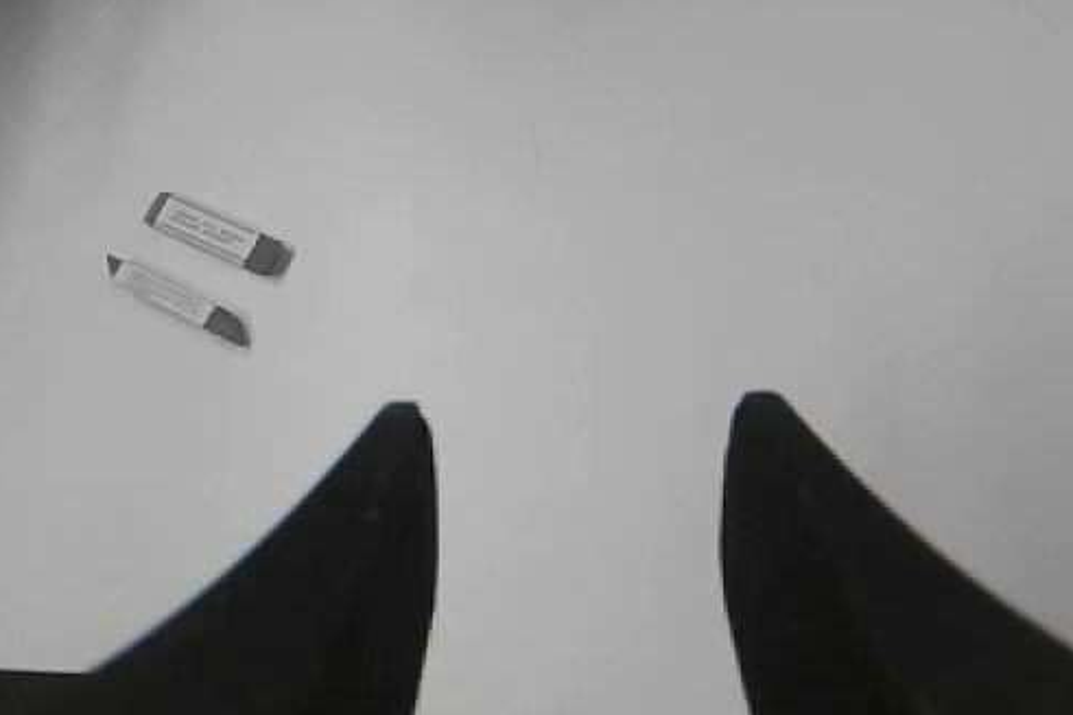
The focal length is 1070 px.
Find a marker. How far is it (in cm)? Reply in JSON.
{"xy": [134, 276], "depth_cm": 43.5}
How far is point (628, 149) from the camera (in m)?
0.45
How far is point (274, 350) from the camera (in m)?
0.44
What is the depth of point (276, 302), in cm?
44.3
